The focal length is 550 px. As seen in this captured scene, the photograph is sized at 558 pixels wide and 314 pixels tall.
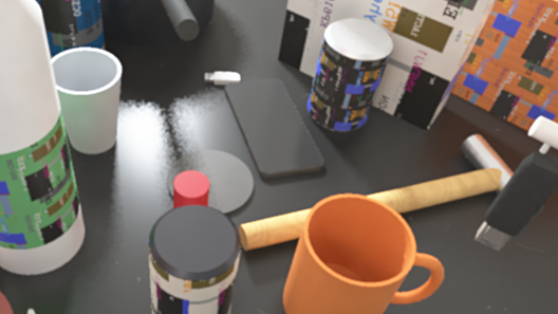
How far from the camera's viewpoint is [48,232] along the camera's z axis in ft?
1.467

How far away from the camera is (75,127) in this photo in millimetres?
554

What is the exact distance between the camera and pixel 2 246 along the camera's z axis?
1.465ft

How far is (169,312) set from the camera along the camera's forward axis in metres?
0.405

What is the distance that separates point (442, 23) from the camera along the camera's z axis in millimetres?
607

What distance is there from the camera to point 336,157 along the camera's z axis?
640mm

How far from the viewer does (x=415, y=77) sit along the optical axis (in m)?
0.659

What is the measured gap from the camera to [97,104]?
1.749 ft

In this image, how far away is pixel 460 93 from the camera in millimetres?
747

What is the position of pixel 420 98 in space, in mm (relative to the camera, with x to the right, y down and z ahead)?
(164, -67, 672)
